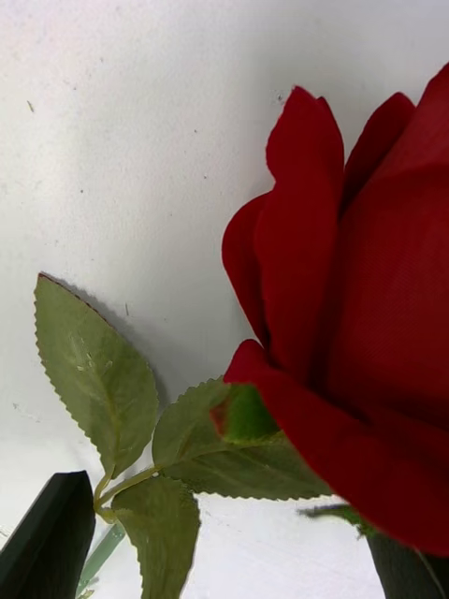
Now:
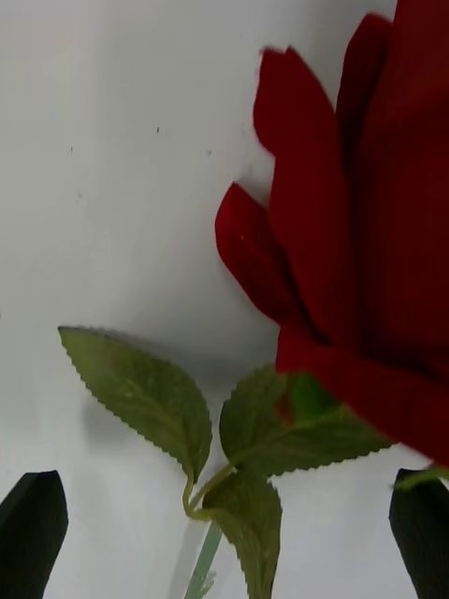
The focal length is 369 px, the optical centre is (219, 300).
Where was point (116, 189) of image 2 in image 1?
[239, 168]
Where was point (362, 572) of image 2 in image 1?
out of view
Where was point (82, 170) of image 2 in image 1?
[206, 154]
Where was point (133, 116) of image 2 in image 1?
[254, 92]
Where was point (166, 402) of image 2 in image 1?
moved
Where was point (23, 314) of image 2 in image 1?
[151, 309]
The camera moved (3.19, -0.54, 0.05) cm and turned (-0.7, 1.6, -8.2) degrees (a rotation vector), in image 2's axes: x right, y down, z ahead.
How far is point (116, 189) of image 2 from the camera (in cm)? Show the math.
Same point in image 1: (239, 168)
Lens distortion: small
Without the rotation = (239, 168) rotated by (0.7, -1.6, 8.2) degrees = (248, 167)
Shift in x = 248 - 116 = 132 px
Pixels from centre = 248 - 219 = 29 px
Depth = (focal length × move right - pixels from centre × move ahead) / shift = (369 × 3.19 - 29 × 0.05) / 132 = (1177.11 - 1.45) / 132 = 1175.66 / 132 = 8.9 cm
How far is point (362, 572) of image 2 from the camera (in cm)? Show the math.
Same point in image 1: out of view, so can't triangulate
Estimated depth ≈ 15.3 cm
